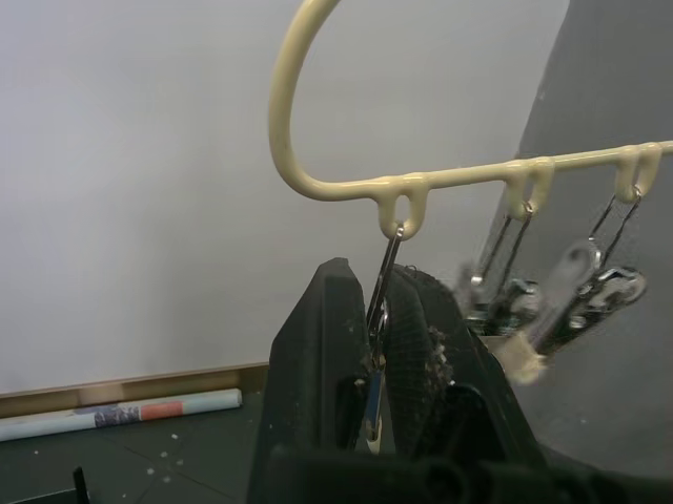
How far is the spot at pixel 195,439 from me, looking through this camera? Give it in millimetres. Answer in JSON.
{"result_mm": 793}
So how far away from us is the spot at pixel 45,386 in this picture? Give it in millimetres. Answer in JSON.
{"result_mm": 821}
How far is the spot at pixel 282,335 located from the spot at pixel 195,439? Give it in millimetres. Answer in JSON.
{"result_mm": 844}
